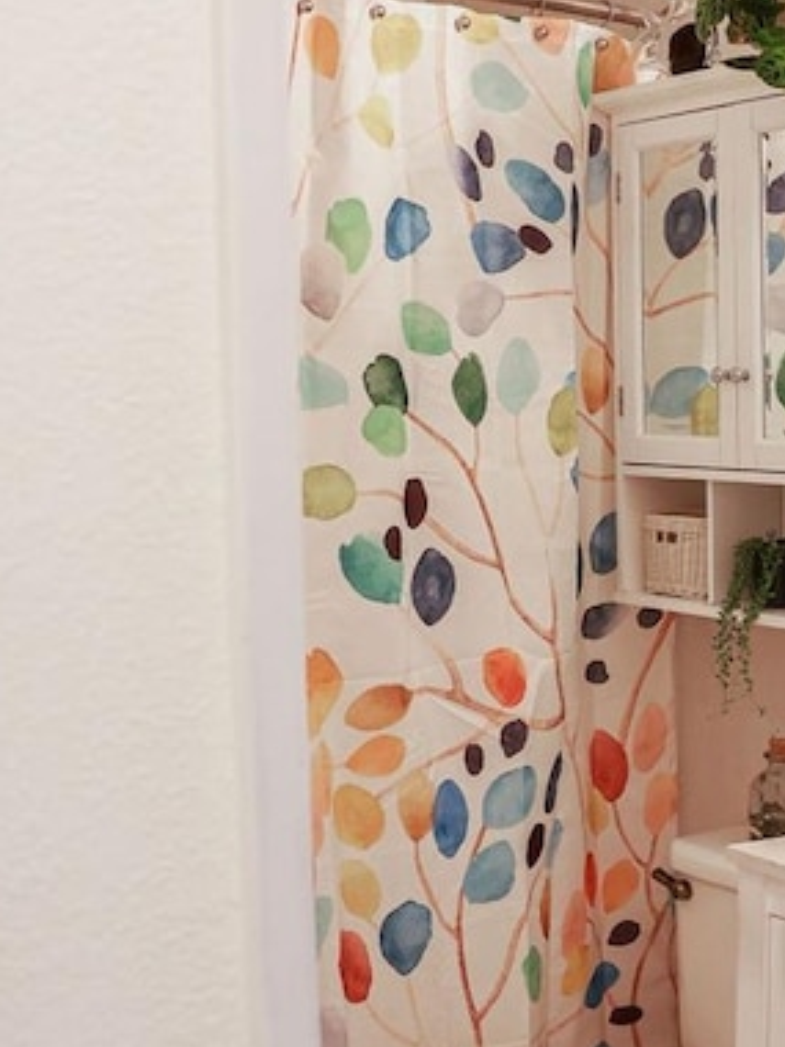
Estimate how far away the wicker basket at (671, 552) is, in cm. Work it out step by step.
Edge pixels: (677, 515), (677, 601)
True span ≈ 13.0 cm
Span in the image = 601 - 515 = 86 px
Focal length ≈ 1960 px
Depth = focal length × true span / span in the image = 1960 × 13.0 / 86 = 296.3 cm
